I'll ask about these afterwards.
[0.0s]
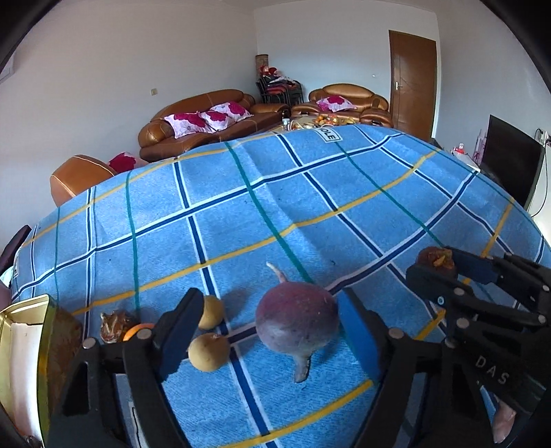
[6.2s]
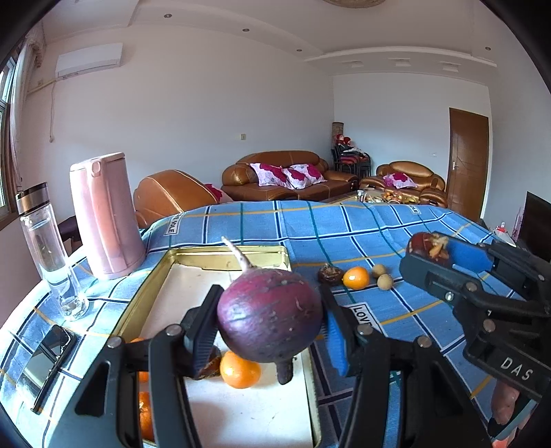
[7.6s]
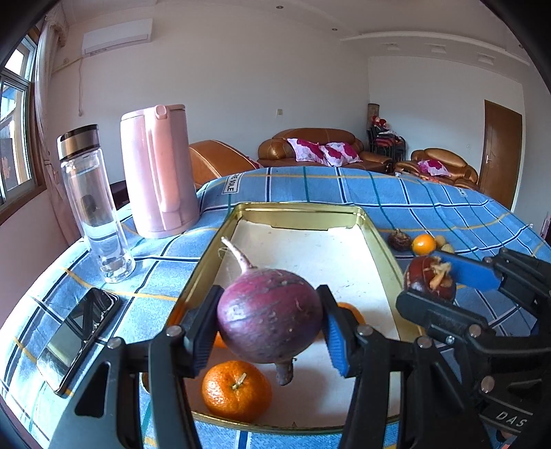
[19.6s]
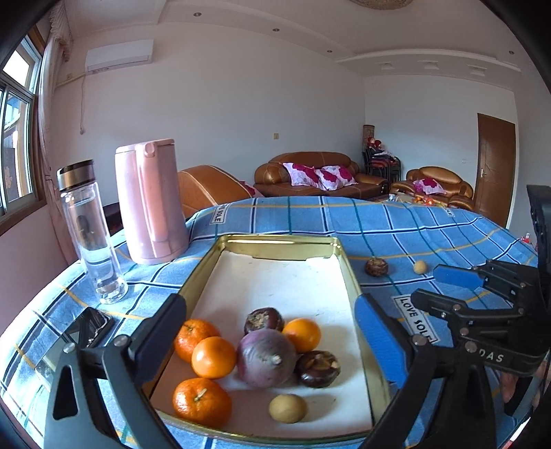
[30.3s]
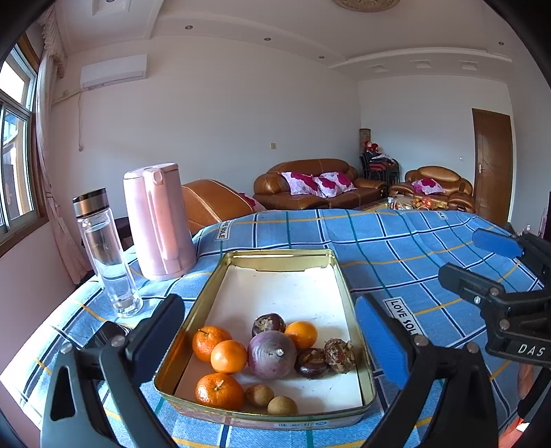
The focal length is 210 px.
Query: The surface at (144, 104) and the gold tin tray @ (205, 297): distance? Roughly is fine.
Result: 99 inches
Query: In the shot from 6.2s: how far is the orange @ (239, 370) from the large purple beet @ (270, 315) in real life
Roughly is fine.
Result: 4 inches
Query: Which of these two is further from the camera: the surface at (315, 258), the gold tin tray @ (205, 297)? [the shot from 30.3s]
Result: the surface at (315, 258)
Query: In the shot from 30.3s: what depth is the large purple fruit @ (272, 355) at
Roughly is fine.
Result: 7 inches
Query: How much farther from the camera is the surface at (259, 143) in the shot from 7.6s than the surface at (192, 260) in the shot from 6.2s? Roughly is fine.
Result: 91 inches
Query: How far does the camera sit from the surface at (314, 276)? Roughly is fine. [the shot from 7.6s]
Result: 10 inches
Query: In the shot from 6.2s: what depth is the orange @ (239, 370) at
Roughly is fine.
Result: 6 inches
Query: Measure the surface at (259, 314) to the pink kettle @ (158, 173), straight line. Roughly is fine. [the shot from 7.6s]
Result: 10 inches
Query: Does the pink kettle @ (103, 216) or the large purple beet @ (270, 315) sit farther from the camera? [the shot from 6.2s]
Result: the pink kettle
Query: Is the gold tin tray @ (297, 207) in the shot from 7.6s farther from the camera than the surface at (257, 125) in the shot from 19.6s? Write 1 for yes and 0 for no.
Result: 0
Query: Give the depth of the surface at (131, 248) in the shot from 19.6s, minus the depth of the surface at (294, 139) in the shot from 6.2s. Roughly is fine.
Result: -120 inches
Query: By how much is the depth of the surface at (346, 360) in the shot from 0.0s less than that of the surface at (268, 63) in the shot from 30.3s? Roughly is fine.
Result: 97 inches
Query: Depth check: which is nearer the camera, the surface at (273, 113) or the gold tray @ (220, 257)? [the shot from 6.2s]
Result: the gold tray @ (220, 257)
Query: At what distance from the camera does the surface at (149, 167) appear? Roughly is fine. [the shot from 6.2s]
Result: 80 inches
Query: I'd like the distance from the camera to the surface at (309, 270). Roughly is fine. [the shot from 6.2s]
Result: 14 inches
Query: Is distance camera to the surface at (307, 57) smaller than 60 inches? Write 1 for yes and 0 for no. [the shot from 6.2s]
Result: 0
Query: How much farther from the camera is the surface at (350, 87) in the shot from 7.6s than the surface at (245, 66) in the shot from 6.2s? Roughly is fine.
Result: 27 inches
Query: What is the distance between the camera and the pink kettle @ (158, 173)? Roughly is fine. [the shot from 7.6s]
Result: 10 inches
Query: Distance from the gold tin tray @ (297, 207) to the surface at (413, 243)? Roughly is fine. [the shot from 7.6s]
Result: 8 inches
